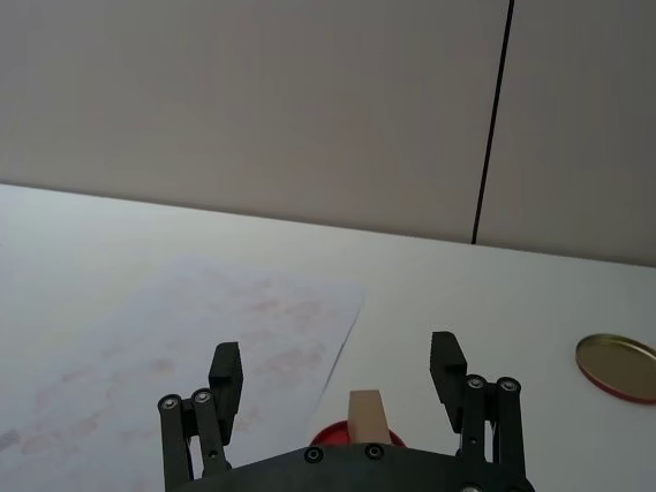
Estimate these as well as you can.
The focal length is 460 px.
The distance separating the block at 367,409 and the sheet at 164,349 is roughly 7.2 in.
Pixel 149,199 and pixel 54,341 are 10.2 in apart.
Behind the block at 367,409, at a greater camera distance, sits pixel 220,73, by 8.5 in.
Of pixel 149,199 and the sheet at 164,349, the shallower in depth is the sheet at 164,349.
